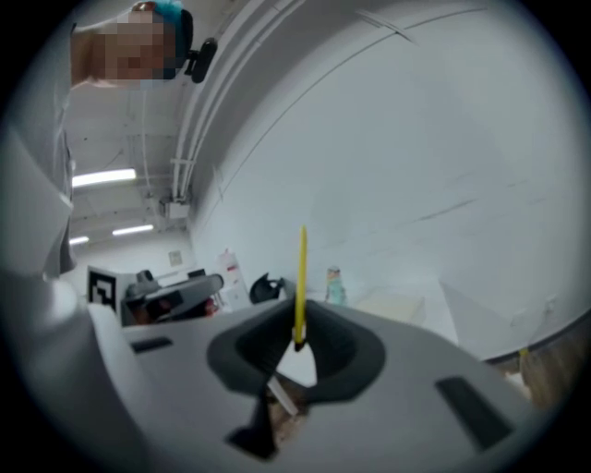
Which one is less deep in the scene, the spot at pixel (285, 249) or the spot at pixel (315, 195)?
The spot at pixel (315, 195)
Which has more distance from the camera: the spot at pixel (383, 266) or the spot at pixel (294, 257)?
The spot at pixel (294, 257)
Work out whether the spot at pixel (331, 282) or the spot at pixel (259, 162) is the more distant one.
The spot at pixel (259, 162)
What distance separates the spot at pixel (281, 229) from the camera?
112.5 cm
